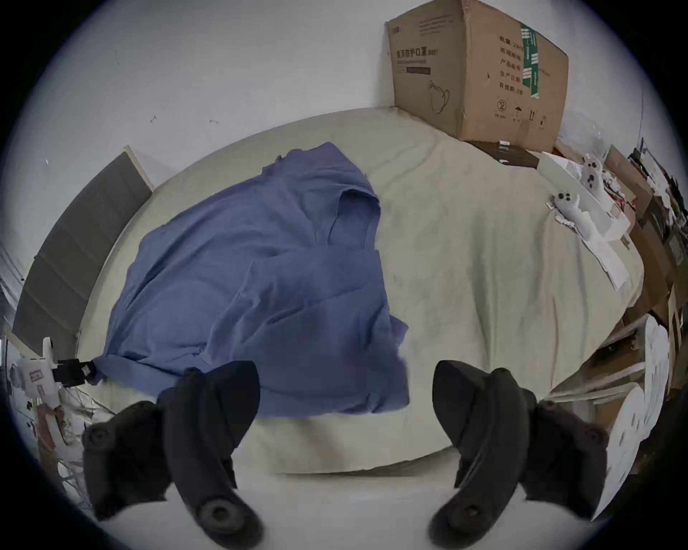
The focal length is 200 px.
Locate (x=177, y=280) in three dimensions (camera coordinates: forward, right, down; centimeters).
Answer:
(27.2, -28.5, 0.9)

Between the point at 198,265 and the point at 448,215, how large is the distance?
399 millimetres

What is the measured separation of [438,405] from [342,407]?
9.5 centimetres

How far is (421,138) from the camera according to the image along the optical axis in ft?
1.498

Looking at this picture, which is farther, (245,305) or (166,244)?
(166,244)

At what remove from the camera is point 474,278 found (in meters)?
0.207

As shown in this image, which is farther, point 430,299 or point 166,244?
point 166,244

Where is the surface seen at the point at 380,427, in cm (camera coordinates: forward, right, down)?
(14.3, 3.1, 13.2)

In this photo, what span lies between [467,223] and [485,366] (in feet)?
0.650

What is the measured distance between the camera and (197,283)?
0.258m

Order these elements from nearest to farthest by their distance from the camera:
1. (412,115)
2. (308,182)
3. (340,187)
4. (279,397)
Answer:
(279,397) → (340,187) → (308,182) → (412,115)

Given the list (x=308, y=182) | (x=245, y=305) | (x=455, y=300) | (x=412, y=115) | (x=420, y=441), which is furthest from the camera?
(x=412, y=115)

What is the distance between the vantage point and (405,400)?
0.146m

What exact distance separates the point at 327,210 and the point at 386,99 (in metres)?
0.963

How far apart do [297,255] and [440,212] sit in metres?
0.216

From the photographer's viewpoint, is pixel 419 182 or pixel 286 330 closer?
pixel 286 330

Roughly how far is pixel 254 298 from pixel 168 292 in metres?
0.193

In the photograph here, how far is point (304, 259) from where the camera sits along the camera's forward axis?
24.9 cm

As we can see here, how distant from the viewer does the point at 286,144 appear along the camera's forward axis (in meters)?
0.556

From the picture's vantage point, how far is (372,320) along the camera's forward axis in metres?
0.204

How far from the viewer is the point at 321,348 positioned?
192 millimetres

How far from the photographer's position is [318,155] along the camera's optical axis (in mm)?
439

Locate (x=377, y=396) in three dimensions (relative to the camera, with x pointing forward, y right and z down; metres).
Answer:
(0.149, 0.028, 0.101)
